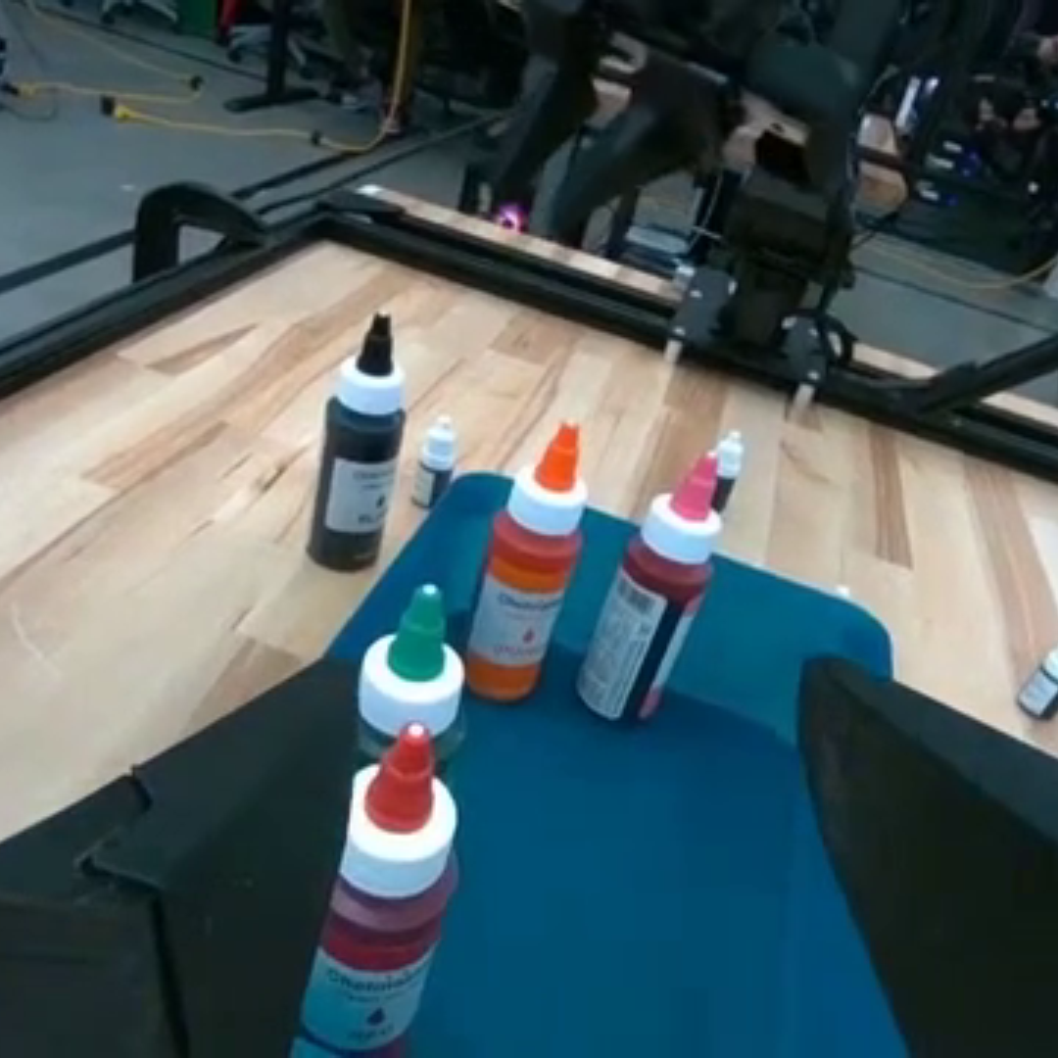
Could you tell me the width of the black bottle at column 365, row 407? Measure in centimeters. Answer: 3.1 centimeters
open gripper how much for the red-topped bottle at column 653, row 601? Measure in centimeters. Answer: 3.2 centimeters
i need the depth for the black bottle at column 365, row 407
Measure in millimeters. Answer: 397 millimeters
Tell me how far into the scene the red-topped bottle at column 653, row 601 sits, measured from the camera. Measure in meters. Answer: 0.361 meters
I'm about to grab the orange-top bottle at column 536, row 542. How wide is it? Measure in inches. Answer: 1.2 inches
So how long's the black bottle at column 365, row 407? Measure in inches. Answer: 4.6 inches
